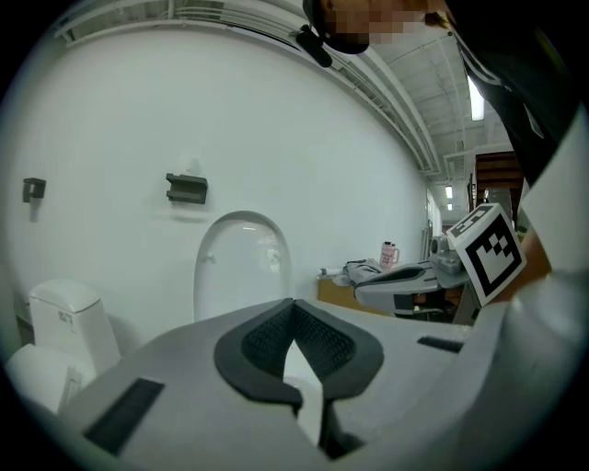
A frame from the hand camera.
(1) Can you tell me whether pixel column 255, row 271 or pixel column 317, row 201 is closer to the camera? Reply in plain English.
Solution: Closer: pixel column 255, row 271
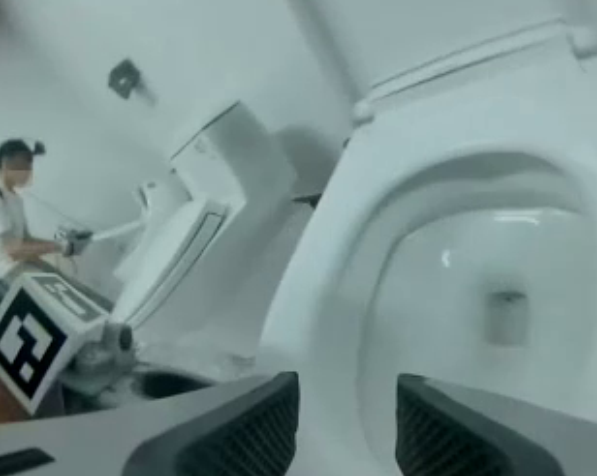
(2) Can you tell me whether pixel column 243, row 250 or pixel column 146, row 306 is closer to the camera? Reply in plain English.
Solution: Closer: pixel column 146, row 306
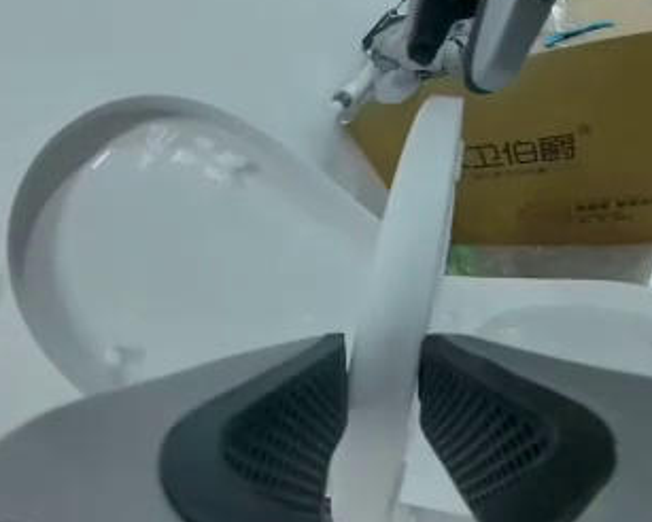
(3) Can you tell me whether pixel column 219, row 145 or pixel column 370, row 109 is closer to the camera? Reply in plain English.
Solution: Closer: pixel column 219, row 145
